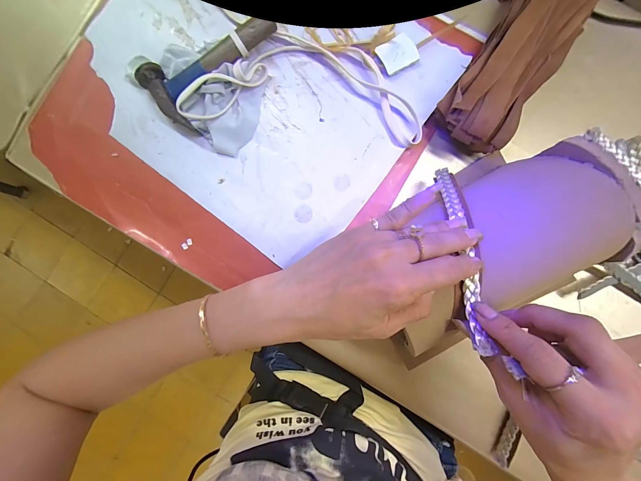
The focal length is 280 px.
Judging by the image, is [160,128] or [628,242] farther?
[160,128]

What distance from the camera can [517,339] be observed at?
168mm

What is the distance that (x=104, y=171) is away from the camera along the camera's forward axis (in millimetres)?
326

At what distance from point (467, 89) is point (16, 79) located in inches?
20.88

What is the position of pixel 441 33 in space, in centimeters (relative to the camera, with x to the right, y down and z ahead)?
(14.0, -24.0, 32.1)

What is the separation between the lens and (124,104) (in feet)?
1.071

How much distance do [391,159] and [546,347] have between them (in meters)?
0.224

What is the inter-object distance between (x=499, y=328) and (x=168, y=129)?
0.378 metres

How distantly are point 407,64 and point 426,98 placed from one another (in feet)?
0.148

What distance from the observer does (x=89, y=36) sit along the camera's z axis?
0.332 m

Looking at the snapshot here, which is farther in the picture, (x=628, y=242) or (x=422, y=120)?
(x=422, y=120)

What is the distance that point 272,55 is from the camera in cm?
32.5

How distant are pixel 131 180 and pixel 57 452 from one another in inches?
10.30

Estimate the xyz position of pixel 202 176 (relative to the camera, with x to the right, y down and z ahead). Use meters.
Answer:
(-0.138, -0.074, 0.321)

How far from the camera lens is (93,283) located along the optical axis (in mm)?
1090

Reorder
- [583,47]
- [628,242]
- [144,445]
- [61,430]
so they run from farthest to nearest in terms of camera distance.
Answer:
[144,445] → [583,47] → [628,242] → [61,430]

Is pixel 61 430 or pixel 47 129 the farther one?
pixel 47 129

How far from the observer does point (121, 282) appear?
1.065 metres

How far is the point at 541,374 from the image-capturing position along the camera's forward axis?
0.511 ft

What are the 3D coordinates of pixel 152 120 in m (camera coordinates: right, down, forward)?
(-0.198, -0.141, 0.326)

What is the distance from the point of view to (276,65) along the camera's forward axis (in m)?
0.324

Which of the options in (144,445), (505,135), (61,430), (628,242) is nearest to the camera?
(61,430)

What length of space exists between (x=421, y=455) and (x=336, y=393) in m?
0.122
